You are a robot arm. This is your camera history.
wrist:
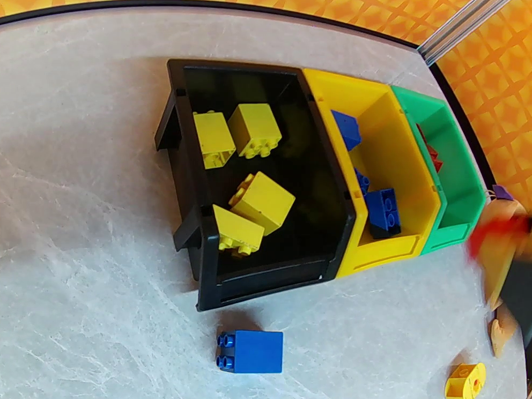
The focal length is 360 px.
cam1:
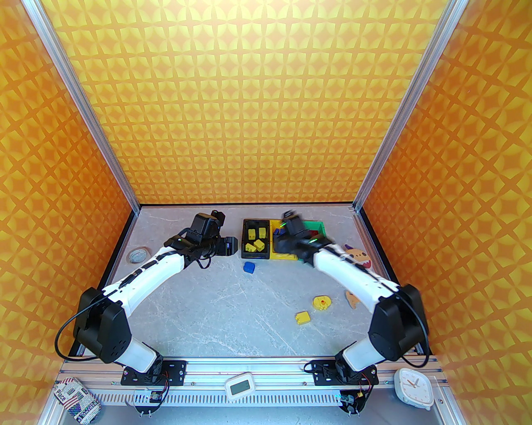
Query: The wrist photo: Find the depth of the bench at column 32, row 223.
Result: 0.255 m
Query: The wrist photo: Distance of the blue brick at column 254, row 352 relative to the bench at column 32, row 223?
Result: 0.194 m
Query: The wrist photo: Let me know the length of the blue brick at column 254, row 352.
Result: 0.049 m
